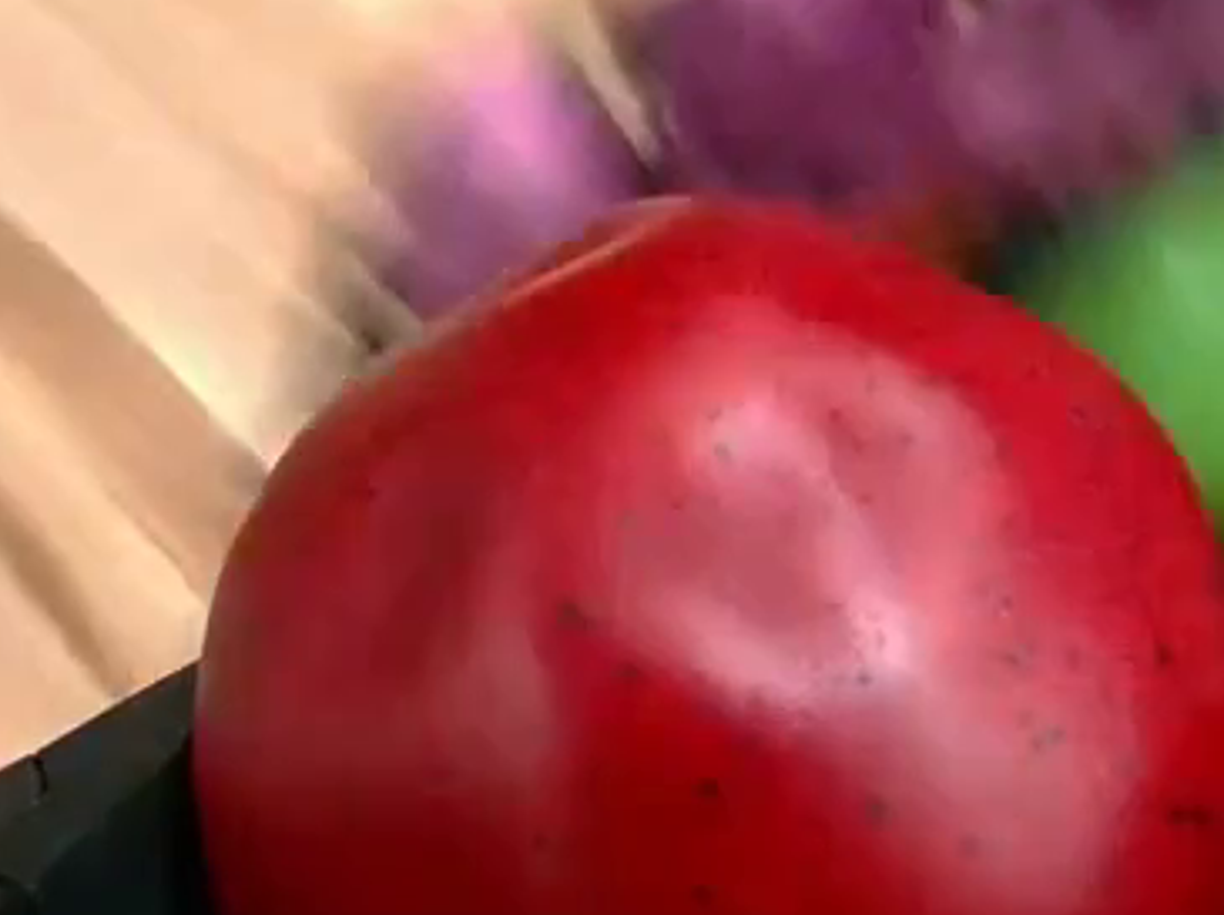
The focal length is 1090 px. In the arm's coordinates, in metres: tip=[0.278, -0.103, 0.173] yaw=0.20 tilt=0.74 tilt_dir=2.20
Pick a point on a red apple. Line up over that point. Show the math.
Red apple: pixel (736, 638)
Where the gripper would land: (710, 652)
Error right in the picture ~ 0.013 m
Error up in the picture ~ -0.006 m
Picture right, in the arm's axes = (cos(yaw), sin(yaw)) = (cos(0.20), sin(0.20)) = (0.980, 0.199)
Picture up, in the arm's axes = (-sin(yaw), cos(yaw)) = (-0.199, 0.980)
Move = error right * picture right + error up * picture up = 0.013 * (0.980, 0.199) + (-0.006) * (-0.199, 0.980) = (0.014, -0.003) m
Goal = tip + move = (0.278, -0.103) + (0.014, -0.003) = (0.292, -0.106) m
Distance to move = sqrt(0.014**2 + (-0.003)**2) = 0.014 m
Already lined up (within 0.02 m)? 0.014 < 0.02, so yes
